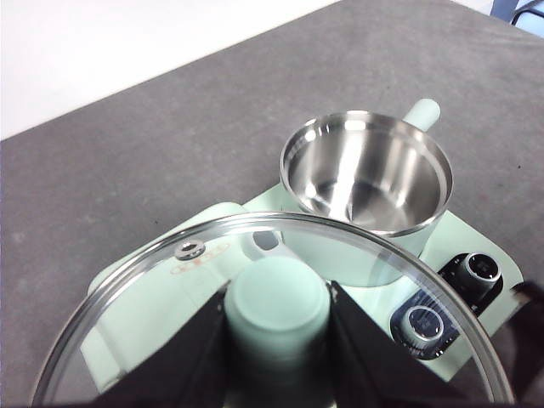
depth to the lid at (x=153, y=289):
6.3 inches
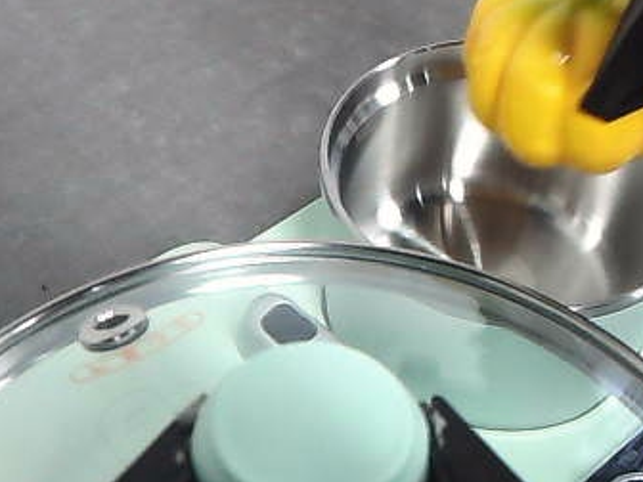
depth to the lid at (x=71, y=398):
6.3 inches
